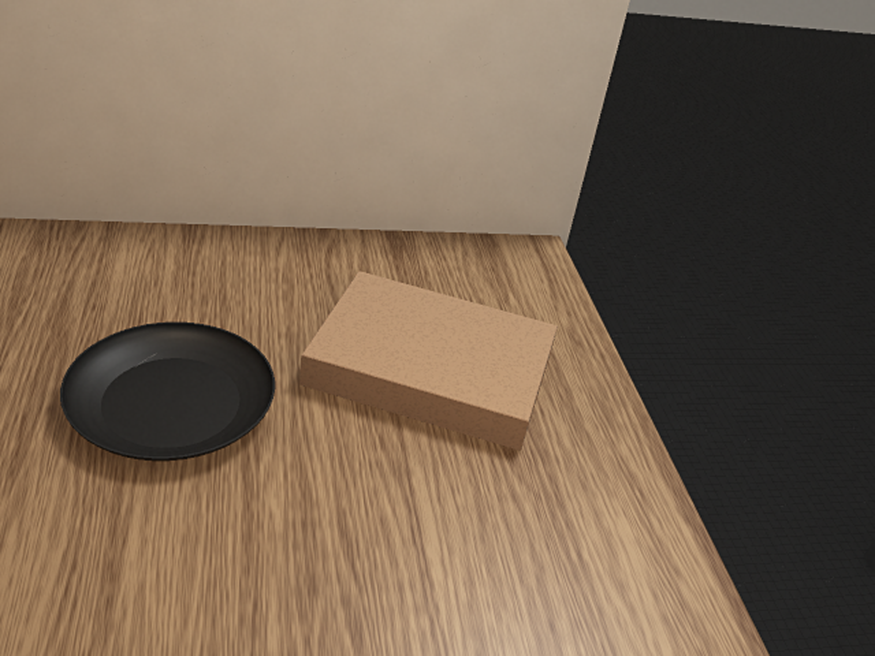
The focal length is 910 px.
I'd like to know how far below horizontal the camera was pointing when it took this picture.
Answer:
37 degrees
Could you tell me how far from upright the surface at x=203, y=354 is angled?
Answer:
70 degrees
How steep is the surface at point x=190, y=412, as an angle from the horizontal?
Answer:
0 degrees
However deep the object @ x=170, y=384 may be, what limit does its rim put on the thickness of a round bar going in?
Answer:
0.163 metres
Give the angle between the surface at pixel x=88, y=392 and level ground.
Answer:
24 degrees
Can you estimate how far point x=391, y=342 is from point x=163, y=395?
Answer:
0.197 metres
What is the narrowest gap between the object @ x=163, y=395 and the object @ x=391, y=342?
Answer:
0.024 metres
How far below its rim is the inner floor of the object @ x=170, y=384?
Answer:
0.018 metres
